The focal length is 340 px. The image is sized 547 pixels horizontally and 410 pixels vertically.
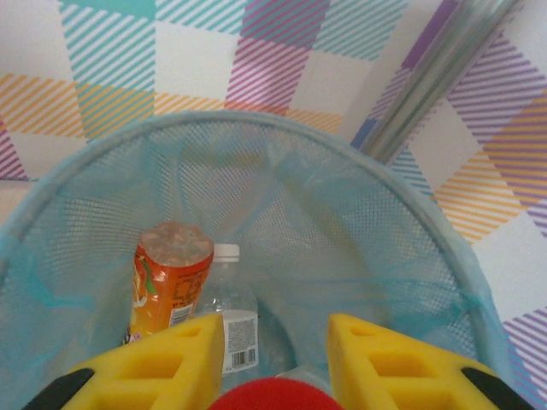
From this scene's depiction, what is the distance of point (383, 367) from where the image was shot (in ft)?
0.23

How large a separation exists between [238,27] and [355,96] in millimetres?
188

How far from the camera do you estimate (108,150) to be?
0.682 ft

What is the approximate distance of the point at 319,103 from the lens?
465 millimetres

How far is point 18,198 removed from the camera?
0.46m

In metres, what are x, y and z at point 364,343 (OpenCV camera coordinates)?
(0.020, 0.030, 0.072)

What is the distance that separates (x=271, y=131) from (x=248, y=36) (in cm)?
17.5

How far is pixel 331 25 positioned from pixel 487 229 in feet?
0.95

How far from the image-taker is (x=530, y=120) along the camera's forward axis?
33.7 cm

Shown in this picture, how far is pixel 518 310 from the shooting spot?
342 millimetres

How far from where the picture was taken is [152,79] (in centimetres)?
39.4

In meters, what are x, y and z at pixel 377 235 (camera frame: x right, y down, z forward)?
(0.080, 0.022, 0.248)

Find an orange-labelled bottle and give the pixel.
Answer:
[167, 283]

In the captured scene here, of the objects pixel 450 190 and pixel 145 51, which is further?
pixel 450 190

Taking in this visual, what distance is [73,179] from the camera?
0.19 meters

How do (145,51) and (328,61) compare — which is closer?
(145,51)

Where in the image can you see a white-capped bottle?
[232,319]

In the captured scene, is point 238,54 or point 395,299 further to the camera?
point 238,54
